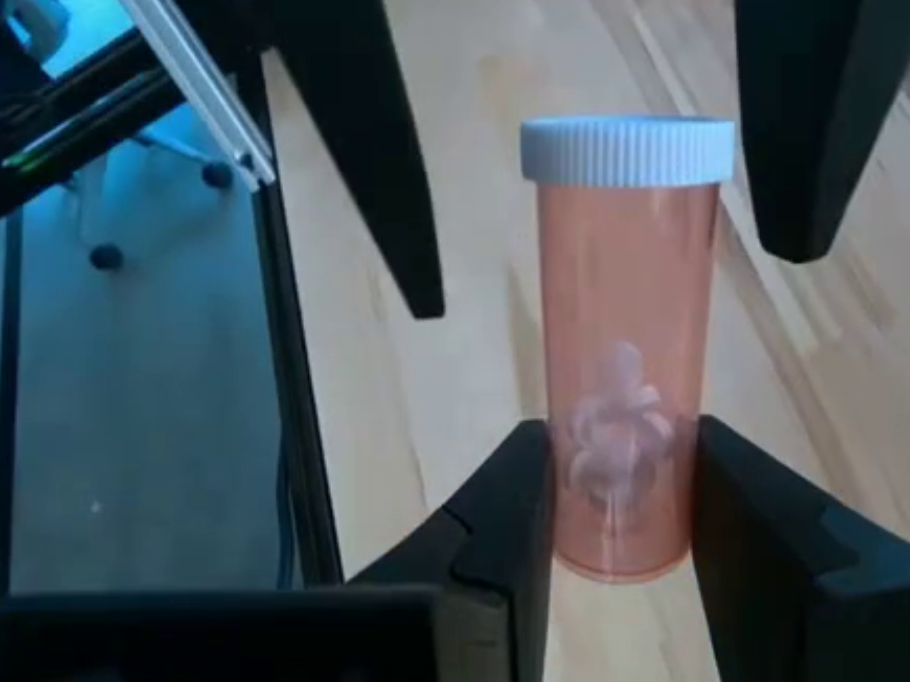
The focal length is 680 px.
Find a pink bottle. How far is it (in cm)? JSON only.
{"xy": [628, 172], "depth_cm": 7.9}
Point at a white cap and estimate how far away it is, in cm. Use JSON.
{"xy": [586, 151], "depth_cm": 8.1}
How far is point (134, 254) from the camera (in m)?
1.72
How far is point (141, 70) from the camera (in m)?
0.47
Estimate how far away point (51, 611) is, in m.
0.04
